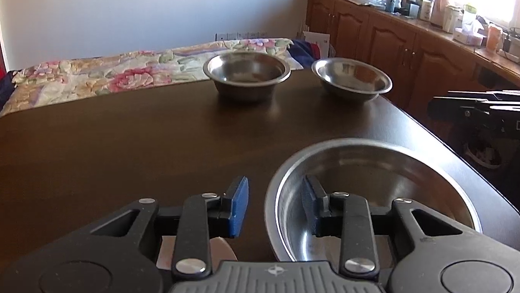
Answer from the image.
As for the medium steel bowl near (x=256, y=72) and the large bowl near (x=377, y=171), the farther away is the medium steel bowl.
The medium steel bowl near (x=256, y=72) is approximately 113 millimeters in width.
